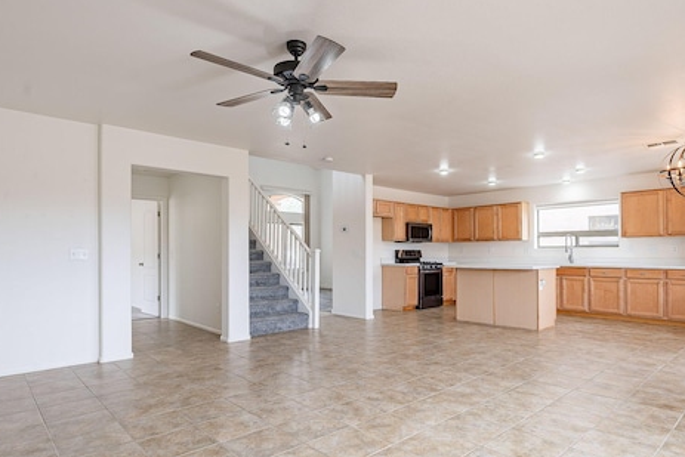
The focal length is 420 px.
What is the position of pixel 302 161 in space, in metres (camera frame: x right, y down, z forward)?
(-0.60, -1.00, 6.49)

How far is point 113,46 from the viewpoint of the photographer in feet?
9.59

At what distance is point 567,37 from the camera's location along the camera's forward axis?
270 centimetres

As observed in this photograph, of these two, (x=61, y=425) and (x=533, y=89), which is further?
(x=533, y=89)

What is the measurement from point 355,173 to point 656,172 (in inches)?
199

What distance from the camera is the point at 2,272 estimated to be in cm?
412

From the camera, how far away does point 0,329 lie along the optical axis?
4080mm

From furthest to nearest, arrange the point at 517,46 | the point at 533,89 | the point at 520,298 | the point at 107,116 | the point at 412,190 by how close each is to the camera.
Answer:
1. the point at 412,190
2. the point at 520,298
3. the point at 107,116
4. the point at 533,89
5. the point at 517,46

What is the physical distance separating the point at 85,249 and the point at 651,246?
8.53 m

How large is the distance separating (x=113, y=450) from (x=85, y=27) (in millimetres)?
2562

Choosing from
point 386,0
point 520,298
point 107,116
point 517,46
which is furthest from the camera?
point 520,298

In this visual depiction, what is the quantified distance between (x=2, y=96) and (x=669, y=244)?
9.19m

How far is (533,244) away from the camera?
872 cm

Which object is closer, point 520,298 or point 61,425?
point 61,425

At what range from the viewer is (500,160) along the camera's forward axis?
620 centimetres

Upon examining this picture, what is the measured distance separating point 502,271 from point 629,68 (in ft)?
12.5

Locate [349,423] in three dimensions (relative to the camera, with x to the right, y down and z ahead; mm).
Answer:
(53, 1344, 2817)

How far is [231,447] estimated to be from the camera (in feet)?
8.24

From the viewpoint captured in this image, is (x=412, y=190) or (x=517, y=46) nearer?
(x=517, y=46)

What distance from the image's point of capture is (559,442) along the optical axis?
2.49m

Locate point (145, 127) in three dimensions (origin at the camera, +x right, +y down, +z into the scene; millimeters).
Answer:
(-2162, -1097, 4786)

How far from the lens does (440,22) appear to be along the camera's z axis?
8.40ft

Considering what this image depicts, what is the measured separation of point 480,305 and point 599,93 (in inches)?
155
